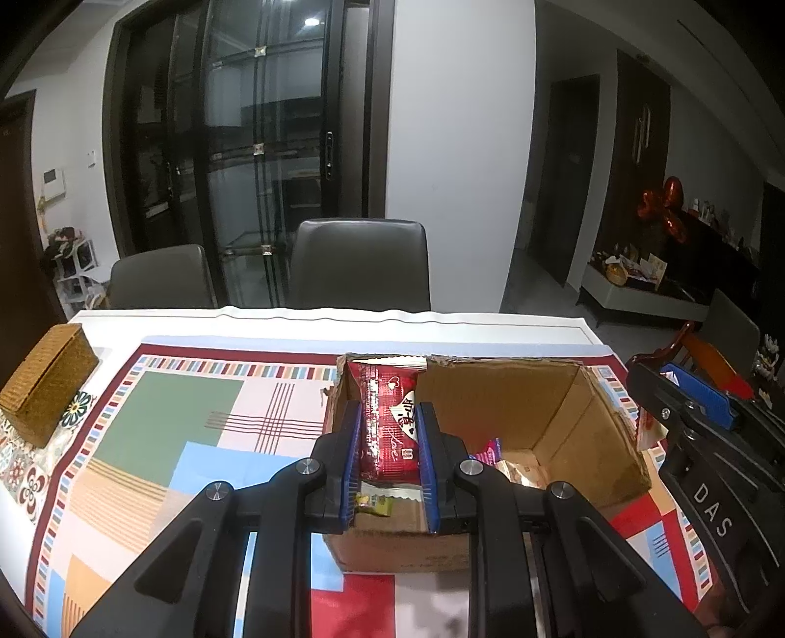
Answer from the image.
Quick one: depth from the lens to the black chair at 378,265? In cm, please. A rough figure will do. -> 80 cm
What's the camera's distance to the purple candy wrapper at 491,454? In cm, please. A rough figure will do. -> 29 cm
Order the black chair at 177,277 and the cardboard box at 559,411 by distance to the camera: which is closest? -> The cardboard box
